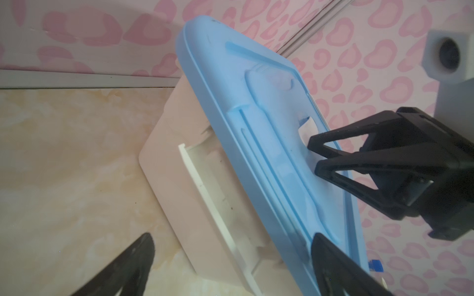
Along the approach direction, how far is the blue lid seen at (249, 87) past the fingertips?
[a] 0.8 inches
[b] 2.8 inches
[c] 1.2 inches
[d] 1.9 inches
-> [b] 2.8 inches
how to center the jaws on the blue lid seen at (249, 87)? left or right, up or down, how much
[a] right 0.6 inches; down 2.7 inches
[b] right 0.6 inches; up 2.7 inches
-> [b] right 0.6 inches; up 2.7 inches
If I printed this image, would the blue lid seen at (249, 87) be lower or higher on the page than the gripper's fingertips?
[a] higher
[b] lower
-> [a] higher
